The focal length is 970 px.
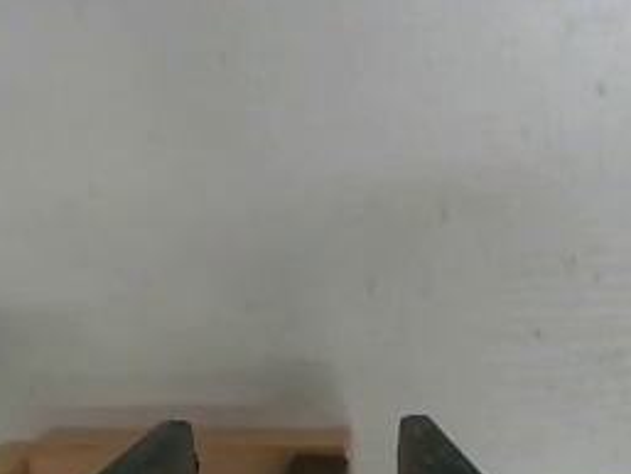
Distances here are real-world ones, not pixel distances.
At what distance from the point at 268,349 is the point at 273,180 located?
4.6cm

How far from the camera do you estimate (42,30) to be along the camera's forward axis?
0.870 feet

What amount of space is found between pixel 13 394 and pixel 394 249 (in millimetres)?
118

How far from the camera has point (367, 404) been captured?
26.3 cm

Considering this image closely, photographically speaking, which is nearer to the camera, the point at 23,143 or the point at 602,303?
the point at 602,303

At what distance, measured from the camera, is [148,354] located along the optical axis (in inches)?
10.68

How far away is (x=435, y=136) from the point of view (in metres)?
0.25

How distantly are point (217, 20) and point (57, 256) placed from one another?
78 millimetres

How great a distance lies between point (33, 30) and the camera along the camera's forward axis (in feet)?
0.87

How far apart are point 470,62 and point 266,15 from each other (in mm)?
54

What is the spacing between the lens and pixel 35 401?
0.914ft

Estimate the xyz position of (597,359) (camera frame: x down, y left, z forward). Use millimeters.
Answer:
(32, -74, 251)

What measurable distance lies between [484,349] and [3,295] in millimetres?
136

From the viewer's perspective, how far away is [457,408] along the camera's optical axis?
25.9 centimetres

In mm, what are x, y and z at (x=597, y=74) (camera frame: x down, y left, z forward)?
(-40, -70, 243)

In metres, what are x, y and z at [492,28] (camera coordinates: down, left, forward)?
(-0.052, -0.044, 0.246)

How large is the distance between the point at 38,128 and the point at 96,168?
2.0cm

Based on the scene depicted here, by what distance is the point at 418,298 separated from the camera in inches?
10.11

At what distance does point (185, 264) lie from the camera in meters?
0.27
